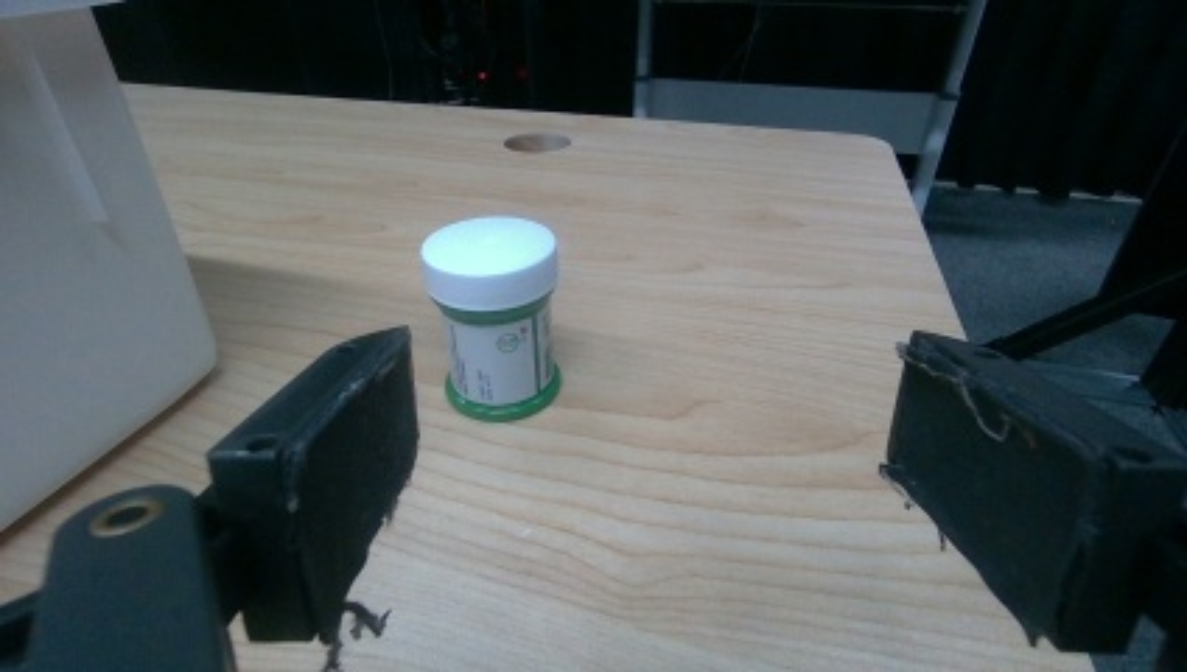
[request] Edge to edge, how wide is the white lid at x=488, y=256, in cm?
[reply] 3.8 cm
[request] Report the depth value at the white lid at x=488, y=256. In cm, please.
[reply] 17.6 cm
